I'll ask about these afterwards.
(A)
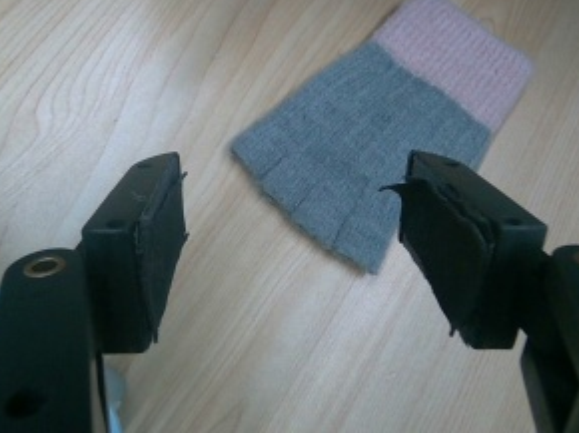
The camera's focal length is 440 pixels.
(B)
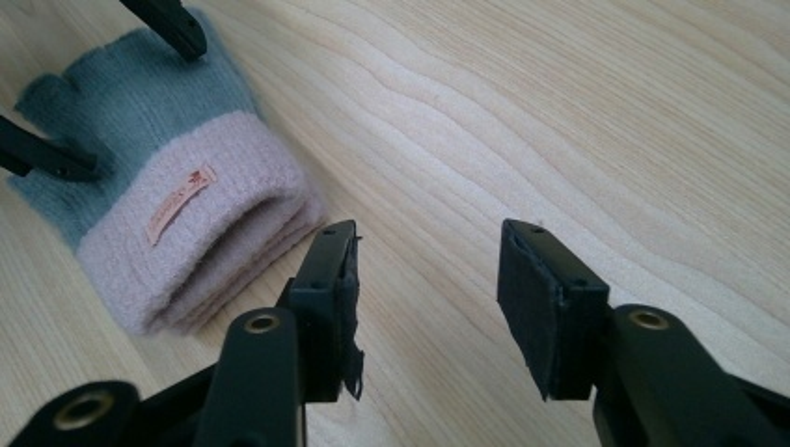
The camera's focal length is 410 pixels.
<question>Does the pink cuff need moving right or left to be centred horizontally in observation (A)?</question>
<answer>Left</answer>
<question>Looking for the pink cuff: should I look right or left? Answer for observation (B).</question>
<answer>Left</answer>
